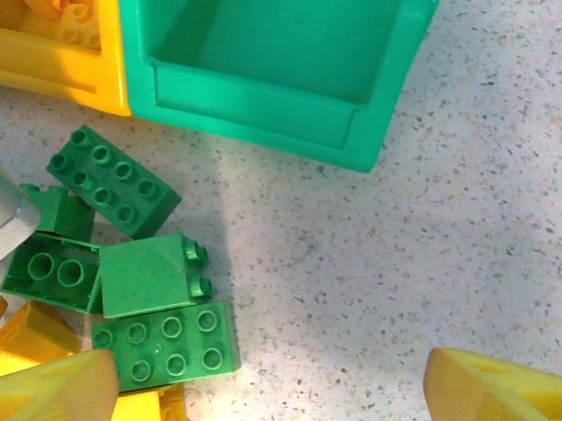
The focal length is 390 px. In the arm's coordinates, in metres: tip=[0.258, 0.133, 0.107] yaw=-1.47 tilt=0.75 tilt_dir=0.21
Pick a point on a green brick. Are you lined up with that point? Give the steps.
Green brick: pixel (152, 275)
Going straight down, the gripper lands at: (289, 354)
Offset right in the image ≈ -0.057 m
Offset up in the image ≈ 0.034 m
Image right, in the arm's axes = (cos(yaw), sin(yaw)) = (cos(-1.47), sin(-1.47)) = (0.101, -0.995)
Image up, in the arm's axes = (-sin(yaw), cos(yaw)) = (0.995, 0.101)
Move = offset right × image right + offset up × image up = -0.057 × (0.101, -0.995) + 0.034 × (0.995, 0.101) = (0.028, 0.060) m
New position = tip + move = (0.258, 0.133) + (0.028, 0.060) = (0.286, 0.193) m
Length of the move = √(0.028² + 0.060²) = 0.066 m
Lined up (within 0.02 m)? 0.066 ≥ 0.02, so no
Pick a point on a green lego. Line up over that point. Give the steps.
Green lego: pixel (109, 180)
Going straight down, the gripper lands at: (289, 354)
Offset right in the image ≈ -0.087 m
Offset up in the image ≈ 0.083 m
Image right, in the arm's axes = (cos(yaw), sin(yaw)) = (cos(-1.47), sin(-1.47)) = (0.101, -0.995)
Image up, in the arm's axes = (-sin(yaw), cos(yaw)) = (0.995, 0.101)
Move = offset right × image right + offset up × image up = -0.087 × (0.101, -0.995) + 0.083 × (0.995, 0.101) = (0.074, 0.095) m
New position = tip + move = (0.258, 0.133) + (0.074, 0.095) = (0.332, 0.228) m
Length of the move = √(0.074² + 0.095²) = 0.120 m
Lined up to begin with (within 0.02 m)? 0.120 ≥ 0.02, so no
